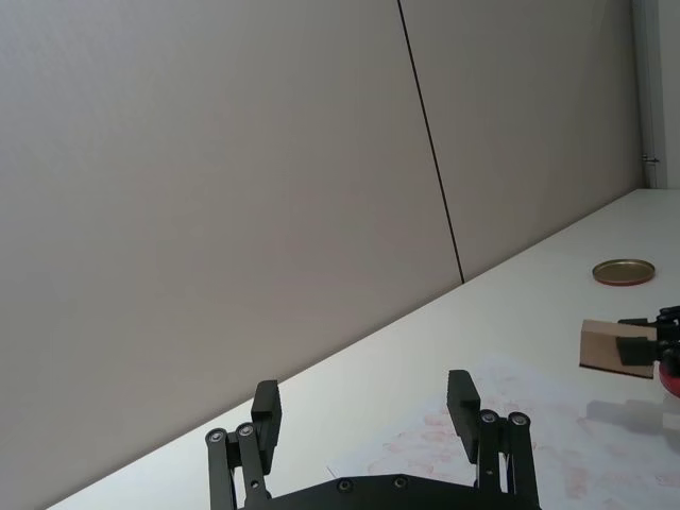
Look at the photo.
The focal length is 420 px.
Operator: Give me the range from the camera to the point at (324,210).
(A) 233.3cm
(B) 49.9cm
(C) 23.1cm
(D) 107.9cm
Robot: B
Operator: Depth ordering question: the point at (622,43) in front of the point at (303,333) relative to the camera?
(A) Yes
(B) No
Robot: B
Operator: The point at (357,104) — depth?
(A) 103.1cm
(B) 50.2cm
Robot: B
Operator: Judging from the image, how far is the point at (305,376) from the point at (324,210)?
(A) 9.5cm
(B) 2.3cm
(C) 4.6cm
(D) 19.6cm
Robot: D
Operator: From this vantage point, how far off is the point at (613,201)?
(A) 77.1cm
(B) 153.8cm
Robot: A
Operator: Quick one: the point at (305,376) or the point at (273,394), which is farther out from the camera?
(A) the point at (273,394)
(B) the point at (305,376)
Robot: B
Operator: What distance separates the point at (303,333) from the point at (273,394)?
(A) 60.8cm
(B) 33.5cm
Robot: B
